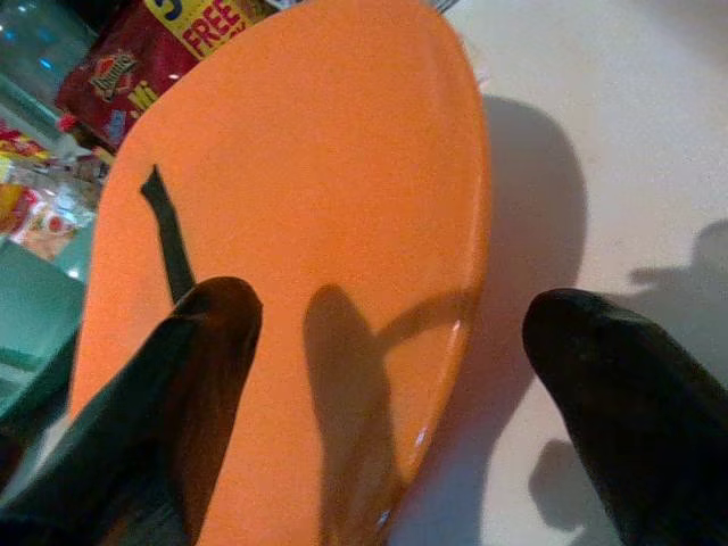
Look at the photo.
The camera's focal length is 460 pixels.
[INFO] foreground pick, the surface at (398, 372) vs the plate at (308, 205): the surface at (398, 372)
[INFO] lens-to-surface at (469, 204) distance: 3.5 in
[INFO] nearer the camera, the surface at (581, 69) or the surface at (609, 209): the surface at (609, 209)
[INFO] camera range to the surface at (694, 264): 4.1 in
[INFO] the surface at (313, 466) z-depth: 4.2 in
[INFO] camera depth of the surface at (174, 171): 7.9 in
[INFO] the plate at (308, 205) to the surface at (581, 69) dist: 4.4 in
